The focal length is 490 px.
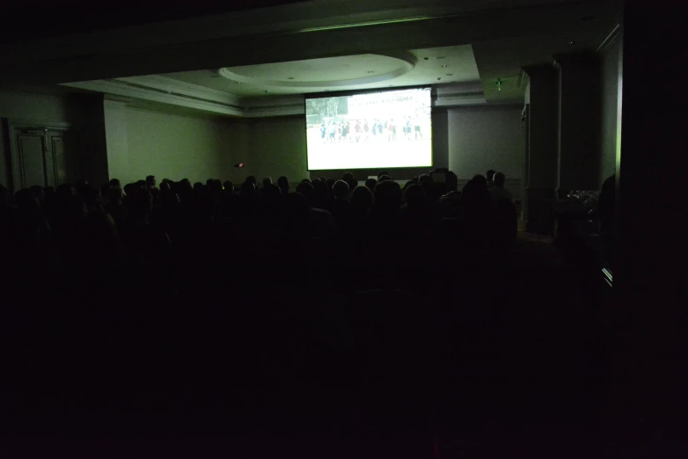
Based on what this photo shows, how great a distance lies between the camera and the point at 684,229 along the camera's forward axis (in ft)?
4.59

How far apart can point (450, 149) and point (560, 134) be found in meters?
6.24

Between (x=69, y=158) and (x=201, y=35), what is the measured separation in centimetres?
628

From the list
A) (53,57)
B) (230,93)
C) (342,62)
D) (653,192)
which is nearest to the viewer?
(653,192)

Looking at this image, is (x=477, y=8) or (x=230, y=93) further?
(x=230, y=93)

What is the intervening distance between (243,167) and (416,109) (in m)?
6.29

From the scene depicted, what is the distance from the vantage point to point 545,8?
5.16 m

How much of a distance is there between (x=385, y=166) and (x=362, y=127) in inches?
46.6

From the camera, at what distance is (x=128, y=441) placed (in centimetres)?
230

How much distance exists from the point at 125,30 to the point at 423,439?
17.1 feet

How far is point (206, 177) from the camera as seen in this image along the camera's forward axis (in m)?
14.6

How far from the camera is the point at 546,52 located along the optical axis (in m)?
6.91

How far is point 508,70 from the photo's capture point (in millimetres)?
8398

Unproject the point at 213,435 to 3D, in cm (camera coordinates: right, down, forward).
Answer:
(-62, 99, 232)

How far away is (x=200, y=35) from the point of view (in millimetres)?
5742

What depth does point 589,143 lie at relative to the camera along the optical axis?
23.9 ft

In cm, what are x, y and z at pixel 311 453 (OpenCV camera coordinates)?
(-15, 99, 215)

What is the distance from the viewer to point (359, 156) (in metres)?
12.6

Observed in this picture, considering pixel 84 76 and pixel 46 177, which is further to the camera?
pixel 46 177

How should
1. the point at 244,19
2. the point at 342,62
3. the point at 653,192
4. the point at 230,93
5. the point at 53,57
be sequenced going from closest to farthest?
the point at 653,192 < the point at 244,19 < the point at 53,57 < the point at 342,62 < the point at 230,93

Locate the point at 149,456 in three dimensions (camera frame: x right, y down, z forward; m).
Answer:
(-0.87, 1.02, 2.17)

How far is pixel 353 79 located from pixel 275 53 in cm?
521

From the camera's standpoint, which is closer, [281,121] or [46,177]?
[46,177]
